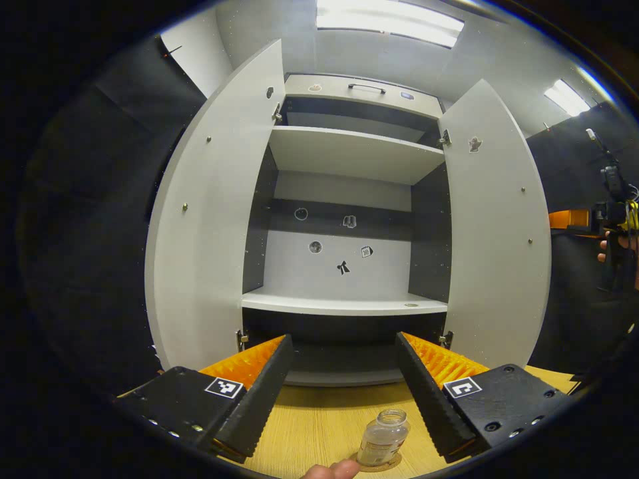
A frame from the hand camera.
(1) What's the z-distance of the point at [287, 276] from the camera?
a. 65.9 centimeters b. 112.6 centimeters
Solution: a
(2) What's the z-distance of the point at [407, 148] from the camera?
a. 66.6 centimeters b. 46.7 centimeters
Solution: b
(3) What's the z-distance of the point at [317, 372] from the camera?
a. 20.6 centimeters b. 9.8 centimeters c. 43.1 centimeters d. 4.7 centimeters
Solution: c
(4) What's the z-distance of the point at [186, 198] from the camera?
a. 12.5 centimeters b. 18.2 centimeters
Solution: b
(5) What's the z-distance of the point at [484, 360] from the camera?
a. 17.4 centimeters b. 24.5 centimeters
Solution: b
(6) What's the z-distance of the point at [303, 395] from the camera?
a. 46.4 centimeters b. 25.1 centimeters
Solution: a
